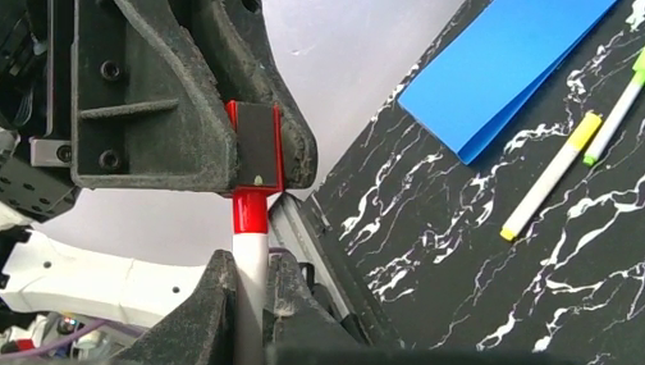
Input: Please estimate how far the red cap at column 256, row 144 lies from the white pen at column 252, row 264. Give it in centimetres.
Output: Roughly 3.0 centimetres
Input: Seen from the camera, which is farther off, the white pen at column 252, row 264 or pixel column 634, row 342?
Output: Pixel column 634, row 342
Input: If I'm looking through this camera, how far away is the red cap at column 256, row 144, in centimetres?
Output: Roughly 13.8 centimetres
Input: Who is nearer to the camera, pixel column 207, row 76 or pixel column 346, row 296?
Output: Pixel column 207, row 76
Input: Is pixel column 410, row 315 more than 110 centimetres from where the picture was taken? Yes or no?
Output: No
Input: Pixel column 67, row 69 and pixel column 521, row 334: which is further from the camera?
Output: Pixel column 521, row 334
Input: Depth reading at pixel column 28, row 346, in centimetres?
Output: Roughly 54.6 centimetres
